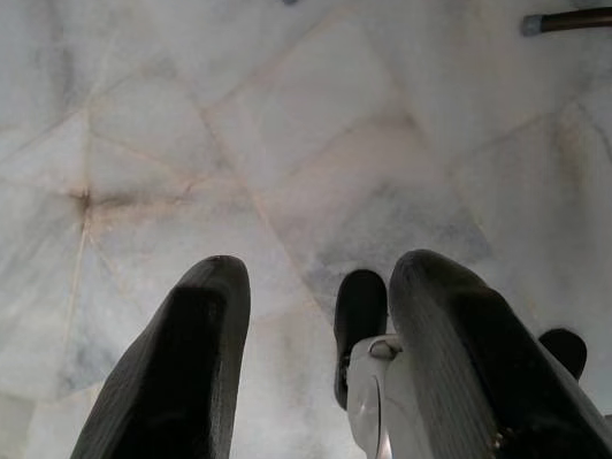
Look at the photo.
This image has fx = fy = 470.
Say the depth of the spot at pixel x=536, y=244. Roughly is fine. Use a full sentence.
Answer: The spot at pixel x=536, y=244 lies at roughly 66 centimeters from the camera.
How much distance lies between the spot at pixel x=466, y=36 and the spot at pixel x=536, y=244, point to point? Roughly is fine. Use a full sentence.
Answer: The distance separating the spot at pixel x=466, y=36 and the spot at pixel x=536, y=244 is roughly 31 centimeters.
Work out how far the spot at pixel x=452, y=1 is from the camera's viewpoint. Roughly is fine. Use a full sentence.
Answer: The estimated depth of the spot at pixel x=452, y=1 from the camera is 67 centimeters.
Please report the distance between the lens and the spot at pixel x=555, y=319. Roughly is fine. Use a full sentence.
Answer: Along the camera's viewing axis, the spot at pixel x=555, y=319 is 66 centimeters out.
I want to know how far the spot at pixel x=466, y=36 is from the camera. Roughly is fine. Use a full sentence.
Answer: The distance between the lens and the spot at pixel x=466, y=36 is 67 centimeters.
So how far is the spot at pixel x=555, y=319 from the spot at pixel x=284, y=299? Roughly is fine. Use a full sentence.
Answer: The direct distance between the spot at pixel x=555, y=319 and the spot at pixel x=284, y=299 works out to 38 centimeters.
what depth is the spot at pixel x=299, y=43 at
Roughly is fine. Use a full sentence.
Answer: The spot at pixel x=299, y=43 is at a depth of 67 centimeters.
